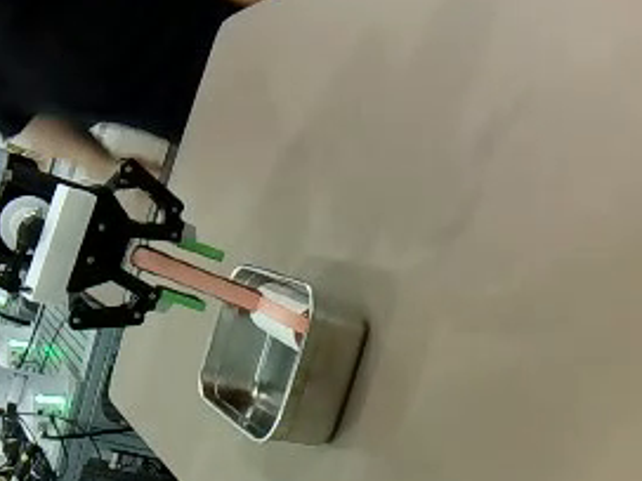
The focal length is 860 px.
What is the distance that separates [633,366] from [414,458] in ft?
0.609

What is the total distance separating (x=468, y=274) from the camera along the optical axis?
0.565 meters

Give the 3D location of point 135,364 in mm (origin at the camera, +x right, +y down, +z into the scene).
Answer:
(-254, 167, 1146)

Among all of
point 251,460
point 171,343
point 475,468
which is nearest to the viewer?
point 475,468

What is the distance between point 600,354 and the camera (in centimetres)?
44.2

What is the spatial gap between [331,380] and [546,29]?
0.298 m

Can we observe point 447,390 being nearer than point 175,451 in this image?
Yes

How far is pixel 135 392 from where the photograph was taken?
1.110 metres

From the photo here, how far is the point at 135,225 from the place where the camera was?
626 millimetres

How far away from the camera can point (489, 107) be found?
0.603m

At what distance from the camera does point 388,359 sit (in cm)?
61.6

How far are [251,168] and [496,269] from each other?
485mm

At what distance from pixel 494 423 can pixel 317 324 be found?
16.4 cm

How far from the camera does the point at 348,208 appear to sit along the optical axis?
742 mm

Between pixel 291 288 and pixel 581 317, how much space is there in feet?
0.943

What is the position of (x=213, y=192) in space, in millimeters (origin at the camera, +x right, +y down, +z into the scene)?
(-134, -62, 1072)

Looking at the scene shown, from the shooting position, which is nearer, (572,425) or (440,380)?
(572,425)

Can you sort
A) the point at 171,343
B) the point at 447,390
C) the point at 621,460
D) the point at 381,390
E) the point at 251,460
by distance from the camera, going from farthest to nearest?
the point at 171,343, the point at 251,460, the point at 381,390, the point at 447,390, the point at 621,460

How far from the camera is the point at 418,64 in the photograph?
71.3cm

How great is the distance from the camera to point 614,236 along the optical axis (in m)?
0.459

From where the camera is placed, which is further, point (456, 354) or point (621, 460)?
point (456, 354)

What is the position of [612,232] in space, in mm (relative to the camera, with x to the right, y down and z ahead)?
(163, -8, 463)

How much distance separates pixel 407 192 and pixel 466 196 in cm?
7.8
